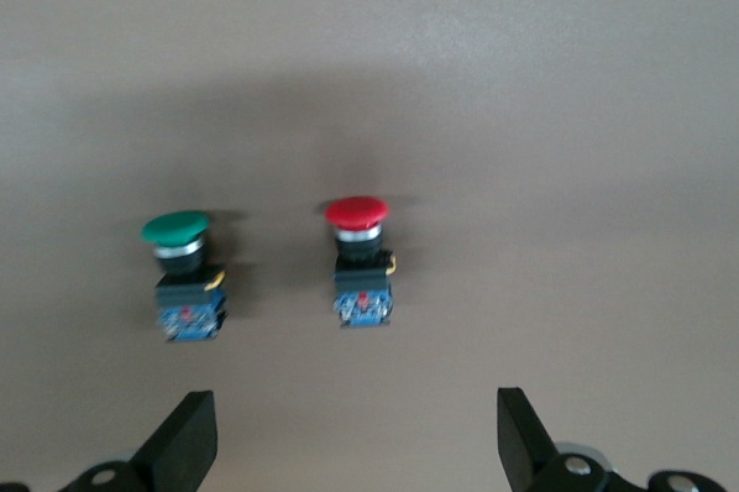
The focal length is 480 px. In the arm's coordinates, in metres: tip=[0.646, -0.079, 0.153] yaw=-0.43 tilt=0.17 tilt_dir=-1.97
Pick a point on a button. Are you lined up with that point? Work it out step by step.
Button: pixel (358, 249)
Going straight down, the gripper lands at: (367, 255)
Error right in the image: about -0.005 m
Error up in the image: about 0.004 m
Image right, in the arm's axes = (cos(yaw), sin(yaw)) = (cos(-0.43), sin(-0.43)) = (0.909, -0.417)
Image up, in the arm's axes = (-sin(yaw), cos(yaw)) = (0.417, 0.909)
Move = error right * image right + error up * image up = -0.005 * (0.909, -0.417) + 0.004 * (0.417, 0.909) = (-0.003, 0.006) m
New position = tip + move = (0.646, -0.079) + (-0.003, 0.006) = (0.643, -0.073) m
Distance to move = sqrt((-0.003)^2 + 0.006^2) = 0.007 m
Lined up (within 0.02 m)? 0.007 < 0.02, so yes
